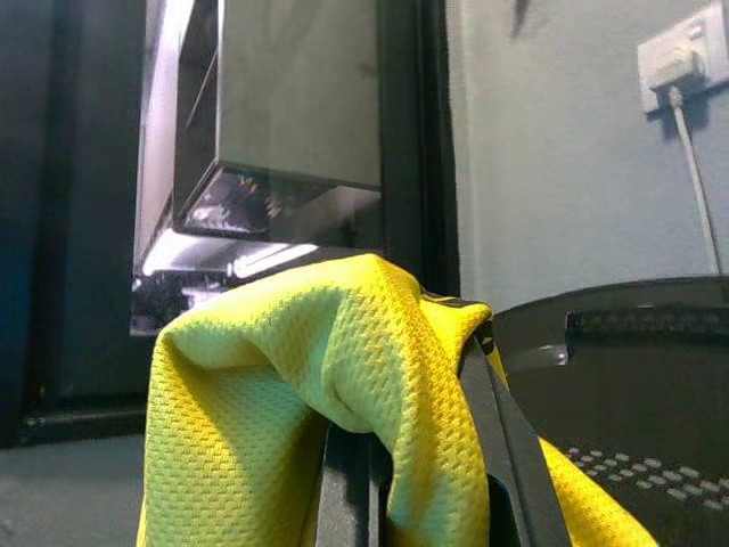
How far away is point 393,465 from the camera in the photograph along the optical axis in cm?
6.5

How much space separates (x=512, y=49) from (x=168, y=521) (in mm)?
777

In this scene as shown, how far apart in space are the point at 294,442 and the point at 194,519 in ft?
0.064

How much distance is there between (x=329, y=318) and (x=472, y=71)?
2.663 ft

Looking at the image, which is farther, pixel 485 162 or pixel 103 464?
pixel 485 162

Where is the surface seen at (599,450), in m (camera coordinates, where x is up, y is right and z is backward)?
(-0.152, 0.195, -0.378)

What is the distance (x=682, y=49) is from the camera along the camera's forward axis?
0.479 metres

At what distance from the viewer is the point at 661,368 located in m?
0.336

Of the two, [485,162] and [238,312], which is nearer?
[238,312]

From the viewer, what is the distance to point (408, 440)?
0.194ft

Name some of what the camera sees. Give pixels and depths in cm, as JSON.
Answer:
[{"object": "wall socket", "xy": [684, 52], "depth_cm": 47.7}]

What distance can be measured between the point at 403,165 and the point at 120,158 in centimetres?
40.9

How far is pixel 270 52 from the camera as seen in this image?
714 mm

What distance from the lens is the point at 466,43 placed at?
0.766 meters

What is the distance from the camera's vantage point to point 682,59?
0.479 m

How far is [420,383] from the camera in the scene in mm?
61

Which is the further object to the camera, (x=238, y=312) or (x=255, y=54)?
(x=255, y=54)

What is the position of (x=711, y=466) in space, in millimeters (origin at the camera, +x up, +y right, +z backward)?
(-138, 240, -317)
